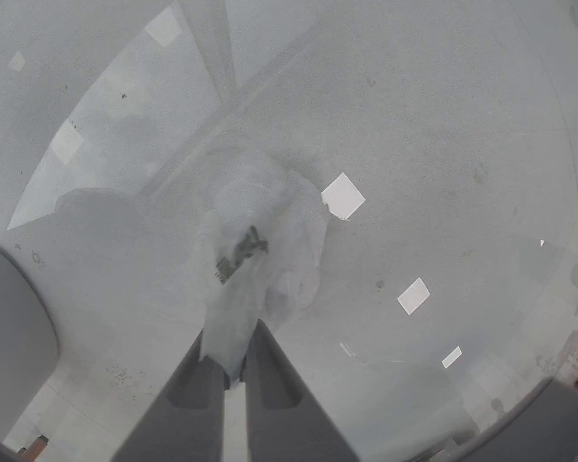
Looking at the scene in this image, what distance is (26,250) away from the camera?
10.8 cm

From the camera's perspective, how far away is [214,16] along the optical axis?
0.093m

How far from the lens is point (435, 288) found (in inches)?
6.33

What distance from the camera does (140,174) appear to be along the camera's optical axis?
0.366 feet

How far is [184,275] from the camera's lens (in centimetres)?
13.2

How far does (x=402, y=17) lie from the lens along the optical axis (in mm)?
104

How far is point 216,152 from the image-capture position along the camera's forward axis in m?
0.127

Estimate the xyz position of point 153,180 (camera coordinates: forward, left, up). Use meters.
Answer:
(0.113, 0.077, 0.028)

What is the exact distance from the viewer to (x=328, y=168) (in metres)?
0.123

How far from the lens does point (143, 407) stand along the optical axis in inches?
6.55
